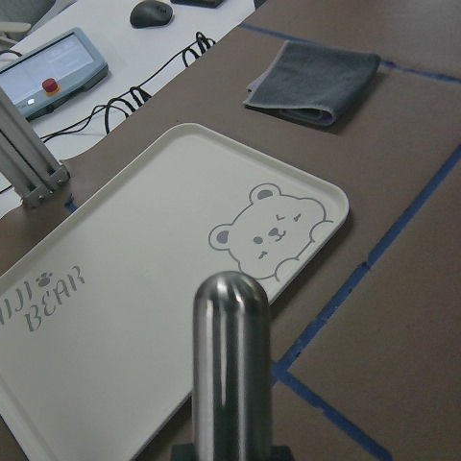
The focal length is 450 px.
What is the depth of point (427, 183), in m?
0.435
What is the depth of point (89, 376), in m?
0.413
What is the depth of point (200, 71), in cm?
65.9
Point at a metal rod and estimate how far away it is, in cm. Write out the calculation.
Location: (232, 420)
Edges: (194, 366), (269, 366)
Apparent span = 269 - 194 = 75 px
Real span: about 2.0 cm
Depth = focal length * real span / apparent span = 450 * 2.0 / 75 = 12.0 cm
